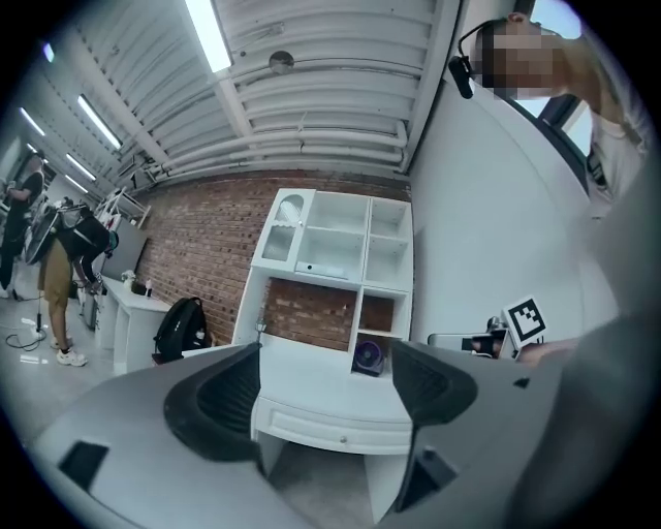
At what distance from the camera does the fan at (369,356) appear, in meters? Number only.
0.792
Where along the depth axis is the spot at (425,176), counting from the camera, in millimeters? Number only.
1198
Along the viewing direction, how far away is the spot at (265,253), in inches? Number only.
38.7
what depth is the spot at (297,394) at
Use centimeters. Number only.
67.4
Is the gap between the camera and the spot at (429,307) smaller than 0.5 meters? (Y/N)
N
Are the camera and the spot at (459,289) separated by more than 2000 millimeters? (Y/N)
N
